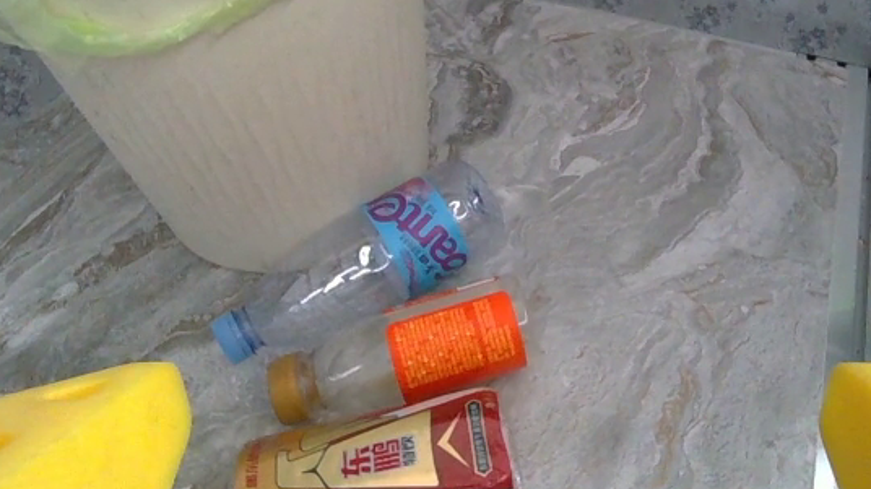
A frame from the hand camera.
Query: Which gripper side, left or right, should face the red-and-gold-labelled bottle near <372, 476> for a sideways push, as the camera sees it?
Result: left
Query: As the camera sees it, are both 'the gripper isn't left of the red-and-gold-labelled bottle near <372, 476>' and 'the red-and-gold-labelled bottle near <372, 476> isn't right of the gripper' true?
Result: yes
